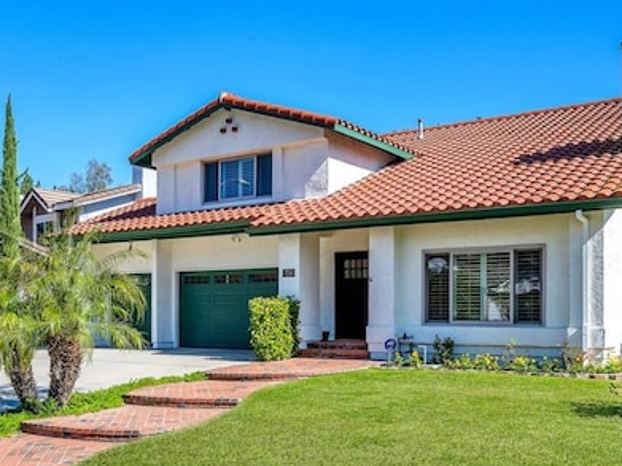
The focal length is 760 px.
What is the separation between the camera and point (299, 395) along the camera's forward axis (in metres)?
12.0

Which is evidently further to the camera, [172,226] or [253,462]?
[172,226]

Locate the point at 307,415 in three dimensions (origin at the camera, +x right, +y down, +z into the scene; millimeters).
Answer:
(-46, 2527, 10439)

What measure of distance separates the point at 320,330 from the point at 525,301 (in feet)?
16.9

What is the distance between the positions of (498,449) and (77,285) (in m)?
6.57

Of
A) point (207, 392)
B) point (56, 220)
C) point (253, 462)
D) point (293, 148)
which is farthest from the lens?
point (56, 220)

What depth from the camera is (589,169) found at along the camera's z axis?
15.7m

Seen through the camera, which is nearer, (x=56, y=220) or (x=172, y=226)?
(x=172, y=226)

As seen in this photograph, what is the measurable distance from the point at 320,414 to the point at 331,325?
8.11 meters

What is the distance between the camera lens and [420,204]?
53.4 ft

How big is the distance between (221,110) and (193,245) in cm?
383

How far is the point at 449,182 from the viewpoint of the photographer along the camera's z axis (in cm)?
1740

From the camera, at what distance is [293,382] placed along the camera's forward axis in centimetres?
1333

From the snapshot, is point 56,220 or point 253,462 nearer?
point 253,462

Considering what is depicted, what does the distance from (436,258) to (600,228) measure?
3.49m

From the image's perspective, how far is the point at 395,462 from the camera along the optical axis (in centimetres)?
794

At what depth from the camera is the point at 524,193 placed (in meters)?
15.2

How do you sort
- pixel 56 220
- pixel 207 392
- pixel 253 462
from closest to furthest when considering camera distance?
pixel 253 462 → pixel 207 392 → pixel 56 220

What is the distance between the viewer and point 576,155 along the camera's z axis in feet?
56.1

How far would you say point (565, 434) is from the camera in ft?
28.8

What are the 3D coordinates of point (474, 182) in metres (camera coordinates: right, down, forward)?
(3.59, -1.11, 16.83)

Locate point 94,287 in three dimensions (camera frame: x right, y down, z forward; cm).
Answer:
(-334, 84, 1164)

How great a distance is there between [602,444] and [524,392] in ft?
11.6
